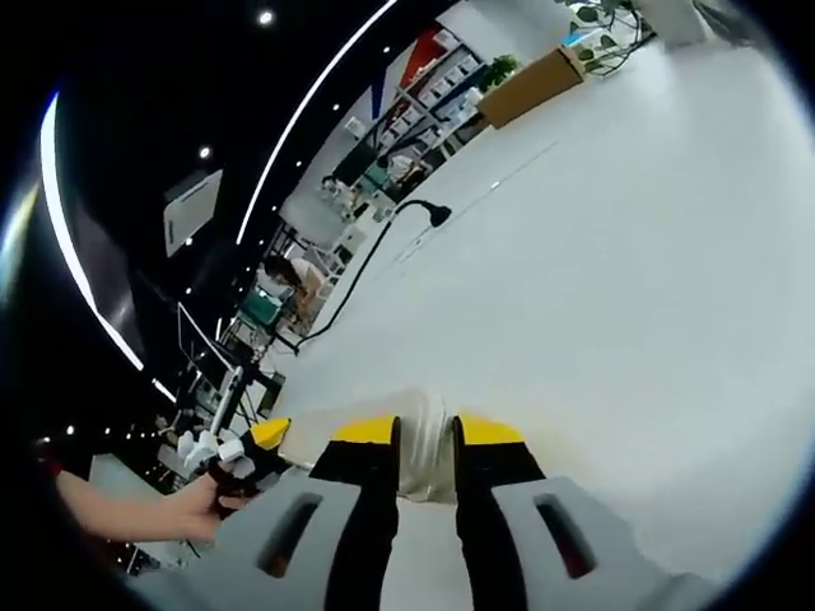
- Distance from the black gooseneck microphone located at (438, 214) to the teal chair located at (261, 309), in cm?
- 183.1 cm
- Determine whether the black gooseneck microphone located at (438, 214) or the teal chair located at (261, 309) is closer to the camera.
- the black gooseneck microphone
